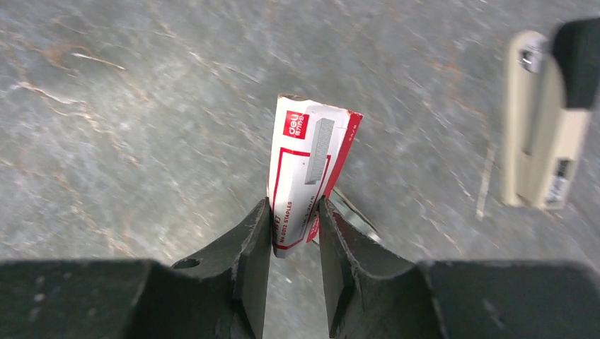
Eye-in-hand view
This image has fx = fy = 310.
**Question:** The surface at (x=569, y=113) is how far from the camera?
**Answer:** The camera is 22.6cm from the surface at (x=569, y=113).

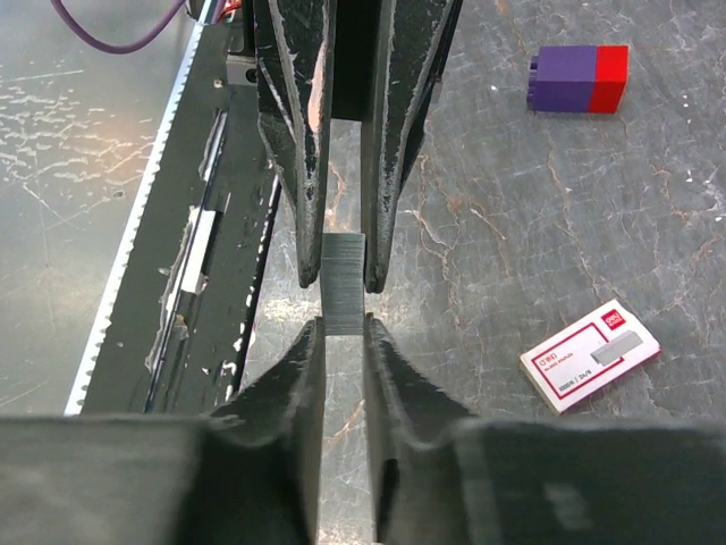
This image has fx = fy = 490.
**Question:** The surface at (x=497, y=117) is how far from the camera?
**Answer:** The camera is 37.3cm from the surface at (x=497, y=117).

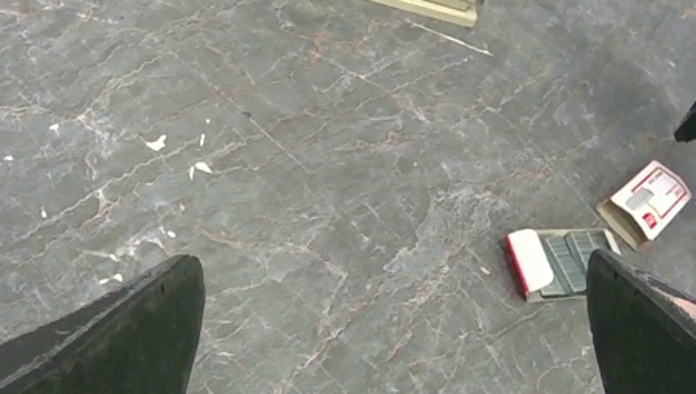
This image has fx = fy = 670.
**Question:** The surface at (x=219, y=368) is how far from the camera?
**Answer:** The camera is 28.5cm from the surface at (x=219, y=368).

